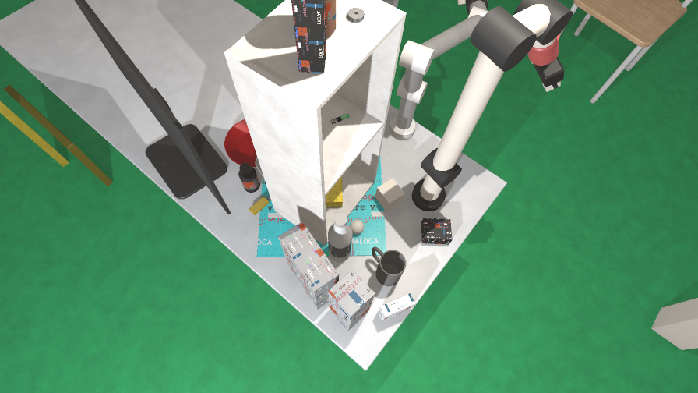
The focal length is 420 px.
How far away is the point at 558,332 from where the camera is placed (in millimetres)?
1869

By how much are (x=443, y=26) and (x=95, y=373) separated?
2635mm

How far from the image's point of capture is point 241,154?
1.263 meters

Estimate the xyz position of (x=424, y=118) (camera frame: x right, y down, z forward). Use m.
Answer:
(0.428, -0.437, 2.357)

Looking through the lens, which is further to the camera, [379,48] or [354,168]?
[354,168]

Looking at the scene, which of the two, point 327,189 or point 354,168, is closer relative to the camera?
point 327,189

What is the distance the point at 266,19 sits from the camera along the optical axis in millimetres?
680

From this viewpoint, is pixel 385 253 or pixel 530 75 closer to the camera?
pixel 385 253

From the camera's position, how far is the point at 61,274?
1913mm

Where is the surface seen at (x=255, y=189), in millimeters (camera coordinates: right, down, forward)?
(-269, -19, 1211)

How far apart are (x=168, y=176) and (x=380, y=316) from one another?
0.723 metres

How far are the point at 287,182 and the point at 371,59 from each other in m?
0.318

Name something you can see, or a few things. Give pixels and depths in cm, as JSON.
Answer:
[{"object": "bottle", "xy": [248, 178], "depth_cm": 114.7}, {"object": "box", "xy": [308, 263], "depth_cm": 91.5}]

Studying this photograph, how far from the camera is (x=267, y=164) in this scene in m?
0.923

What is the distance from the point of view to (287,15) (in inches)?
26.98

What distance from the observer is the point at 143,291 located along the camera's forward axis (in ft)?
6.208

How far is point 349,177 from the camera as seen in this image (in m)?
1.234

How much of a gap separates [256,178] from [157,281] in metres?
1.056
